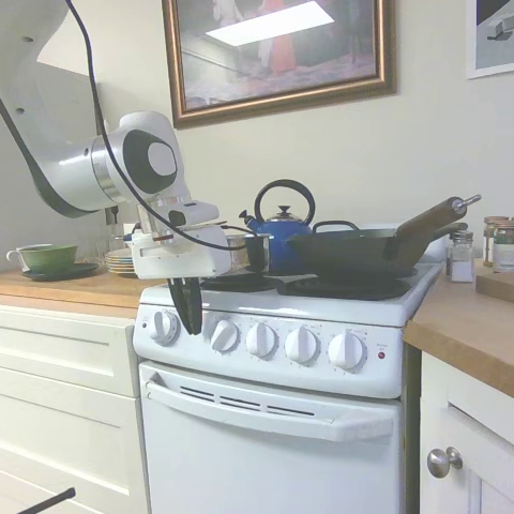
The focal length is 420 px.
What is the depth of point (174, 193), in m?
0.633
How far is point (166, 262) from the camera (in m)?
0.674
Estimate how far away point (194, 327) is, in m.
0.689
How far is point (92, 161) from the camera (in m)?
0.534
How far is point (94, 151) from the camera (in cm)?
53.4
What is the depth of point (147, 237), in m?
0.687
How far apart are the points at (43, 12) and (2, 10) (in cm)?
3.6
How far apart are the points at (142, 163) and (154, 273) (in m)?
0.222
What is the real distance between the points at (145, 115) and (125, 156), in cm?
11.7
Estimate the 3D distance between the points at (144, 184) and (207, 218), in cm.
11.0
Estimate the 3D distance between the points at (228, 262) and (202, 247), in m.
0.046
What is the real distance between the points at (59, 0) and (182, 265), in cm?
36.0
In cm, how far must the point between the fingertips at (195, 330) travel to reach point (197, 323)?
1.6
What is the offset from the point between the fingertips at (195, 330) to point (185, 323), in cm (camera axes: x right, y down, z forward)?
-1.4, -1.2, -0.8
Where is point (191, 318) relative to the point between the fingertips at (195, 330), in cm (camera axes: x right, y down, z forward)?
-0.3, -2.2, -1.9
